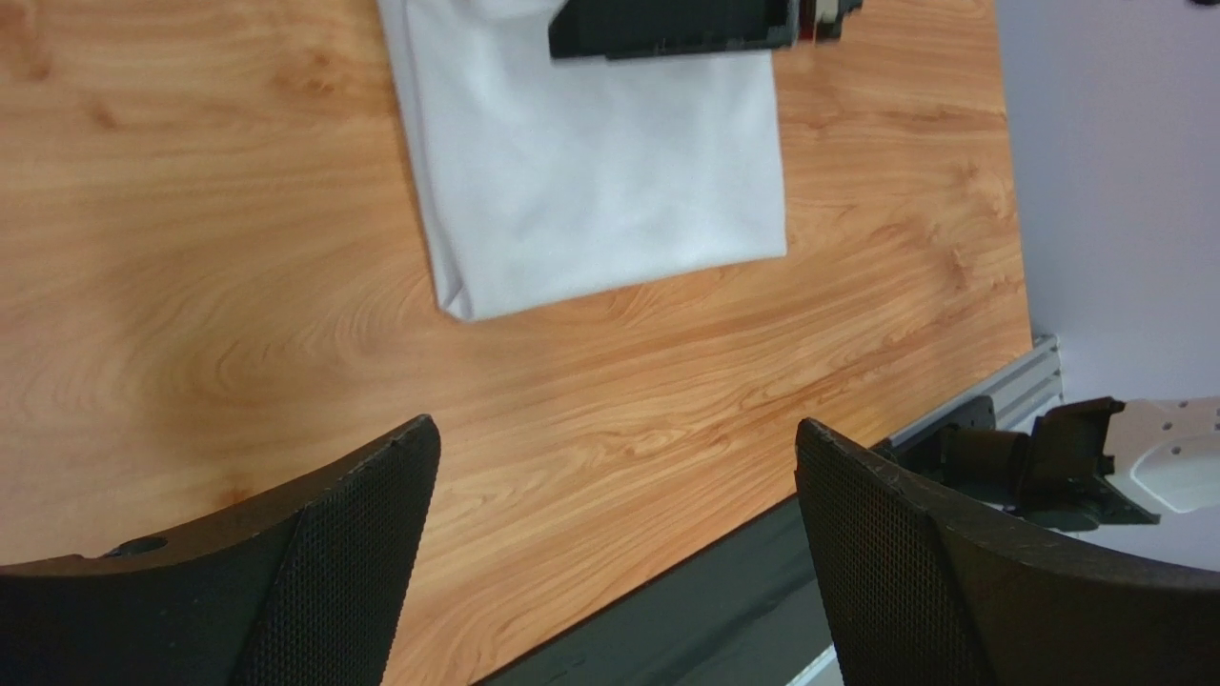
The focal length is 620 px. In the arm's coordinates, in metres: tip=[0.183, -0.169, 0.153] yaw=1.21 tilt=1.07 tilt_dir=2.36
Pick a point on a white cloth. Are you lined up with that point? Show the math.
White cloth: pixel (599, 170)
Where the gripper would land, going straight down: (412, 404)
Offset right in the image ≈ 0.079 m
Offset up in the image ≈ 0.114 m
Image right, in the arm's axes = (cos(yaw), sin(yaw)) = (cos(1.21), sin(1.21)) = (0.353, 0.936)
Image up, in the arm's axes = (-sin(yaw), cos(yaw)) = (-0.936, 0.353)
Move = offset right * image right + offset up * image up = 0.079 * (0.353, 0.936) + 0.114 * (-0.936, 0.353) = (-0.079, 0.114) m
Target = tip + move = (0.183, -0.169) + (-0.079, 0.114) = (0.104, -0.055) m
Distance to move = sqrt((-0.079)^2 + 0.114^2) = 0.139 m
Lined up (within 0.02 m)? 0.139 >= 0.02, so no
